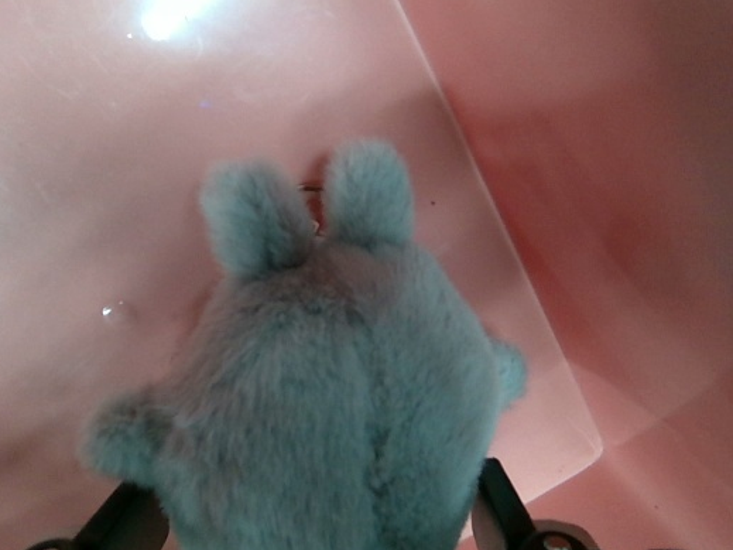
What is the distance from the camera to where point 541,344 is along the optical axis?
7.37 inches

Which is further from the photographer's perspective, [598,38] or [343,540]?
[343,540]

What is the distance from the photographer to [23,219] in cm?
14.1

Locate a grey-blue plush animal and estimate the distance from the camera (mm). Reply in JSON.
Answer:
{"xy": [324, 410], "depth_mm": 114}

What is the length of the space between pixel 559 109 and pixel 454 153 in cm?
5.7

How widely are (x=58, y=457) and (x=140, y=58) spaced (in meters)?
0.123

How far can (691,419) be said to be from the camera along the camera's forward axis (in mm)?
129

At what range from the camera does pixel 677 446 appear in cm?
14.6

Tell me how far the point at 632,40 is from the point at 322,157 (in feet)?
0.296

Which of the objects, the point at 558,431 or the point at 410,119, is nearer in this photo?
the point at 410,119

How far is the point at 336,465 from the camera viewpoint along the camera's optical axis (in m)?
0.112

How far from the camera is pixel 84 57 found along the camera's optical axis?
13.0 centimetres

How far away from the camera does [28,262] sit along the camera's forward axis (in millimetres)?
145

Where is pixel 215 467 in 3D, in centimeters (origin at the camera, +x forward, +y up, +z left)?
(11.1, -3.9, 3.1)

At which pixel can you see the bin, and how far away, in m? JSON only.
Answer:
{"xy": [636, 102], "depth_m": 0.081}

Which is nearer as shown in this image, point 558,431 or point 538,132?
point 538,132

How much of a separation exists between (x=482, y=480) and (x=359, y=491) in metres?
0.038

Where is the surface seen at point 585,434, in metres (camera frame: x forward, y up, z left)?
(0.209, -0.061, -0.083)

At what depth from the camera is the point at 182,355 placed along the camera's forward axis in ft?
0.418
